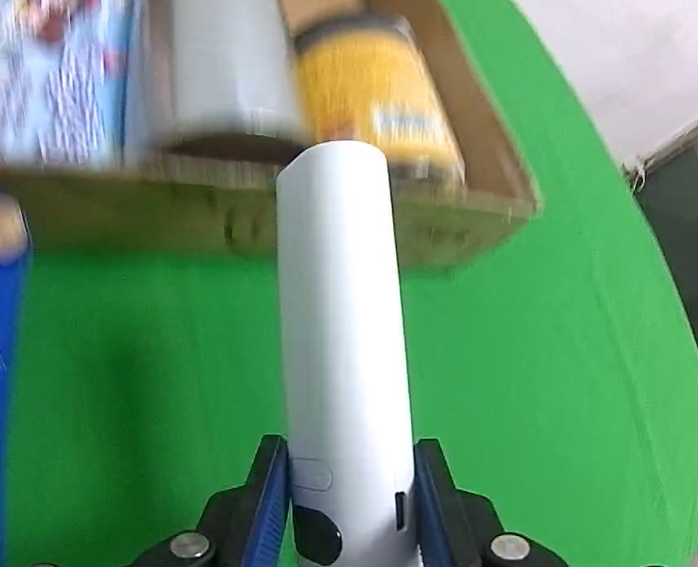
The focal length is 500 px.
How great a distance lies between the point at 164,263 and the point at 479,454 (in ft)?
0.66

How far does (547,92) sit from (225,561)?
2.308 feet

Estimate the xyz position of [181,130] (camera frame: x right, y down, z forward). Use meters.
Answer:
(-0.062, -0.058, 0.174)

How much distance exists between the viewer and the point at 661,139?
79.08 inches

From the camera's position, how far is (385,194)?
12.8 cm

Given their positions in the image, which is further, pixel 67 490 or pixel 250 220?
pixel 250 220

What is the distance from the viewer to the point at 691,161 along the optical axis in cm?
203.1

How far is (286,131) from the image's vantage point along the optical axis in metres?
0.19

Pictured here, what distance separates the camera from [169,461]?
7.14 inches

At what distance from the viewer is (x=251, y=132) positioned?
0.18 metres

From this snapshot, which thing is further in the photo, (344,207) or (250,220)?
(250,220)

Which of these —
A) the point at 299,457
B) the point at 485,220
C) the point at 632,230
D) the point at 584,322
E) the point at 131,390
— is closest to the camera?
the point at 299,457

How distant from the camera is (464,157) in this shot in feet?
1.05

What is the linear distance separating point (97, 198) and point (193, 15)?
0.336 feet

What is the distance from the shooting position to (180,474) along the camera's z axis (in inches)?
7.14

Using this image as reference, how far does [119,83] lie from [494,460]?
29.0cm

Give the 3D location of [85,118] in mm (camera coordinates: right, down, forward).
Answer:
(-116, -75, 191)
